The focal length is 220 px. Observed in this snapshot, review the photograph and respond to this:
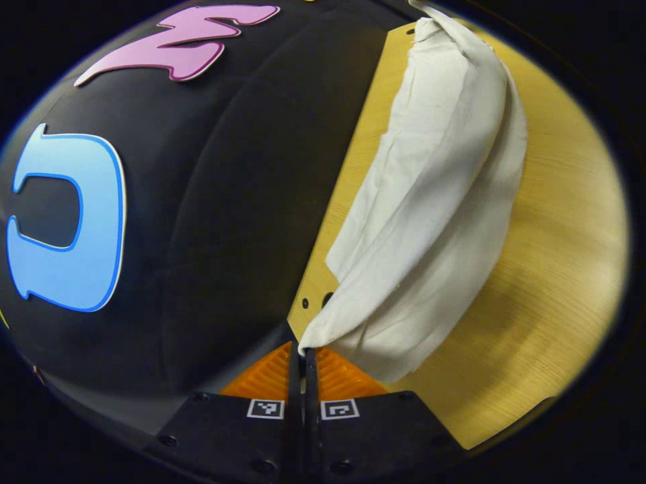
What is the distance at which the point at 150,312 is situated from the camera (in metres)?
0.257

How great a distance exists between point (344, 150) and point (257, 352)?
54.9 centimetres

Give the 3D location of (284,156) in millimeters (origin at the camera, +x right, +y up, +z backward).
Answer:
(-60, 160, -327)

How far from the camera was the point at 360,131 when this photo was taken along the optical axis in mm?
397

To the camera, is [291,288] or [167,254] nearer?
[167,254]

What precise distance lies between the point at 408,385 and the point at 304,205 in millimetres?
378

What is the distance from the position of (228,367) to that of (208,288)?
25.6 centimetres

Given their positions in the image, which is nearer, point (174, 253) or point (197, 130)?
point (197, 130)

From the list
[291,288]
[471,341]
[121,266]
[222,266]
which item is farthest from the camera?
[291,288]

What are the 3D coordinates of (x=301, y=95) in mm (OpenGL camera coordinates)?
(-31, 288, -289)

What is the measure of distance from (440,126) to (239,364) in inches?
25.42

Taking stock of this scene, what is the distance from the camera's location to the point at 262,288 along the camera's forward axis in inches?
16.08

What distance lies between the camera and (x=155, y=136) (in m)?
0.186

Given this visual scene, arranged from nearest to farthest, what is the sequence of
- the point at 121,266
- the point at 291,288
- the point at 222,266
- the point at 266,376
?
the point at 266,376 → the point at 121,266 → the point at 222,266 → the point at 291,288

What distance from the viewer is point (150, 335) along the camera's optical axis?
0.262 meters

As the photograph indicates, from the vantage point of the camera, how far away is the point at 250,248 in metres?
0.355

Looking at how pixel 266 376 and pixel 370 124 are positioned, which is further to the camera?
pixel 370 124

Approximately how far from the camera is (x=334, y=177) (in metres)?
0.421

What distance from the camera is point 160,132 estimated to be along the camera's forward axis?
0.188 metres

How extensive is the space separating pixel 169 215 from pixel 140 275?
4.63 inches

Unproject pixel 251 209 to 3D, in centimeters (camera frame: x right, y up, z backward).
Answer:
(-11.4, 6.0, -32.8)

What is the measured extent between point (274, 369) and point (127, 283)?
300mm

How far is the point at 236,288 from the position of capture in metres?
0.365
